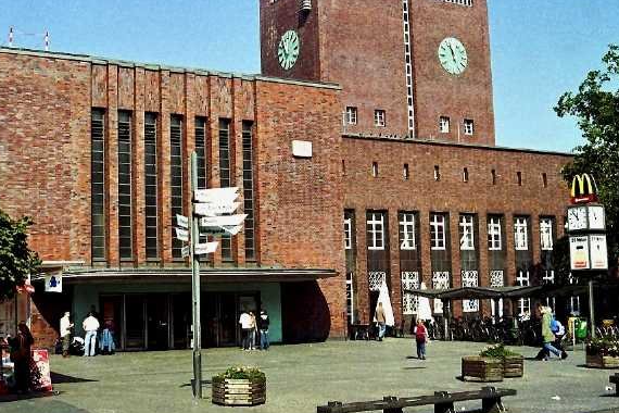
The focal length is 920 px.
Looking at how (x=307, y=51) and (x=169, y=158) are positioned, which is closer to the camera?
(x=169, y=158)

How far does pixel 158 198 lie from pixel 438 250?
1754 centimetres

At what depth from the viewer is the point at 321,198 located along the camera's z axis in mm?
39646

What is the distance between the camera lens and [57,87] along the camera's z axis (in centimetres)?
3392

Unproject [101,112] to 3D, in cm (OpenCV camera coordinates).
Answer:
(-805, -364, 3513)

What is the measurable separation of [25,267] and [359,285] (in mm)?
26813

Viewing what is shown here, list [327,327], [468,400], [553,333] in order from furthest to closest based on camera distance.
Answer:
[327,327]
[553,333]
[468,400]

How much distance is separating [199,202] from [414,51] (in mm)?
44134

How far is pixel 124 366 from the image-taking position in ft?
91.3

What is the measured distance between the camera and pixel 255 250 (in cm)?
3787

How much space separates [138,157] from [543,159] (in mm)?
25971

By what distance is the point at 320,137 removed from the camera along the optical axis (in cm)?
3995

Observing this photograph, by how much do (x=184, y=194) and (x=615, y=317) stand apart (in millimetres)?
19446

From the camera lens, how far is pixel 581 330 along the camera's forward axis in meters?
36.5

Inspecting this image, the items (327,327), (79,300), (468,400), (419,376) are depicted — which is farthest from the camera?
(327,327)

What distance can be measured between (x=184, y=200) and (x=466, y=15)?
34.6m

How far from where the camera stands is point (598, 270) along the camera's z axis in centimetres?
2748

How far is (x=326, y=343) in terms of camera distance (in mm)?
37740

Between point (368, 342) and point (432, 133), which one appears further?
point (432, 133)

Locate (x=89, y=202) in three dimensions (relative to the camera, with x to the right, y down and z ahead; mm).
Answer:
(-8271, -141, 34140)

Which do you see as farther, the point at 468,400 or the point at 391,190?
the point at 391,190

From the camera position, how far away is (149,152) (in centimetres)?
3603

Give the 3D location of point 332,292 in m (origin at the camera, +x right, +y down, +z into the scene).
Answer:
(1.00, 3.73, 39.79)
